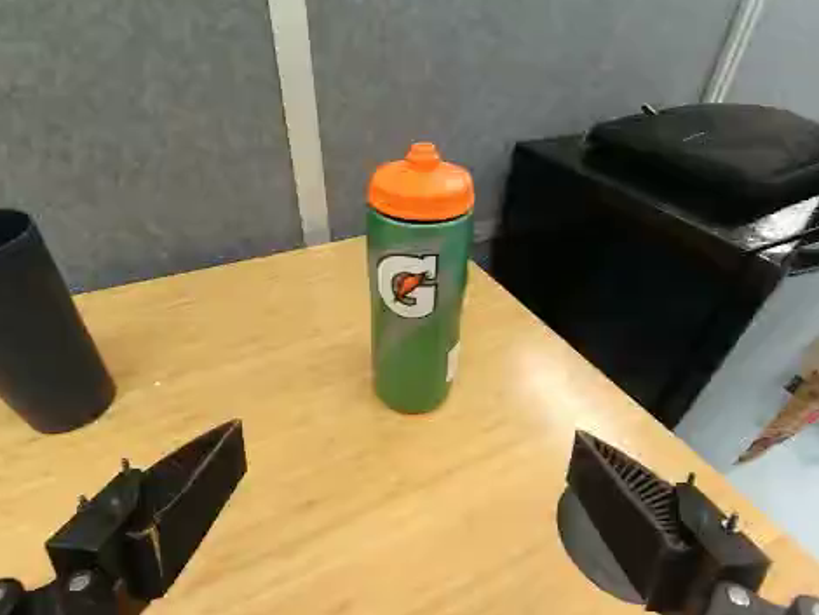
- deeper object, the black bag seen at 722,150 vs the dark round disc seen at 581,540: The black bag.
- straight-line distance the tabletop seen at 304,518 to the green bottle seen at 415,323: 16.4cm.
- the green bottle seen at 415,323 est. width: 7.1cm.
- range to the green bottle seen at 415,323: 30.7cm.
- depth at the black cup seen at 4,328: 27.4cm.
